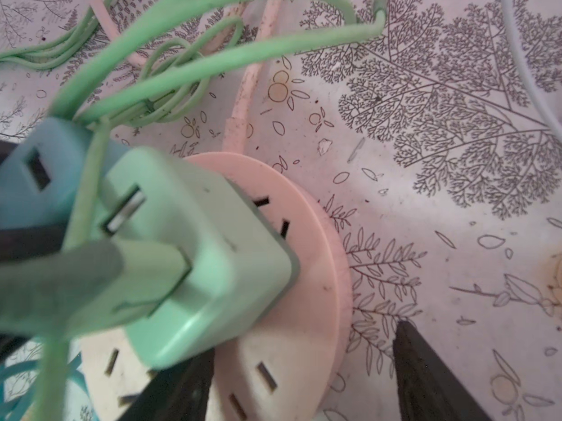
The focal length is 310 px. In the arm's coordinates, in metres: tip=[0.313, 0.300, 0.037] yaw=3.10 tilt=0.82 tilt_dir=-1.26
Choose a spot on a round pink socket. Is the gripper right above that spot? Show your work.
Round pink socket: at (312, 261)
Going straight down, the gripper lands at: (301, 340)
Gap right in the picture ≈ 0.006 m
Gap up in the picture ≈ 0.022 m
Picture right, in the arm's axes = (cos(yaw), sin(yaw)) = (cos(3.10), sin(3.10)) = (-0.999, 0.042)
Picture up, in the arm's axes = (-sin(yaw), cos(yaw)) = (-0.042, -0.999)
Move = gap right × picture right + gap up × picture up = 0.006 × (-0.999, 0.042) + 0.022 × (-0.042, -0.999) = (-0.007, -0.022) m
Goal = tip + move = (0.313, 0.300) + (-0.007, -0.022) = (0.306, 0.278) m
Distance to move = √((-0.007)² + (-0.022)²) = 0.023 m
Lined up (within 0.02 m)? 0.023 ≥ 0.02, so no
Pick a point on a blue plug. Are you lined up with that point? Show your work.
Blue plug: at (37, 172)
Going straight down, the gripper lands at: (301, 340)
Gap right in the picture ≈ -0.041 m
Gap up in the picture ≈ 0.039 m
Picture right, in the arm's axes = (cos(yaw), sin(yaw)) = (cos(3.10), sin(3.10)) = (-0.999, 0.042)
Picture up, in the arm's axes = (-sin(yaw), cos(yaw)) = (-0.042, -0.999)
Move = gap right × picture right + gap up × picture up = -0.041 × (-0.999, 0.042) + 0.039 × (-0.042, -0.999) = (0.039, -0.041) m
Goal = tip + move = (0.313, 0.300) + (0.039, -0.041) = (0.352, 0.259) m
Distance to move = √(0.039² + (-0.041)²) = 0.057 m
Lined up (within 0.02 m)? 0.057 ≥ 0.02, so no
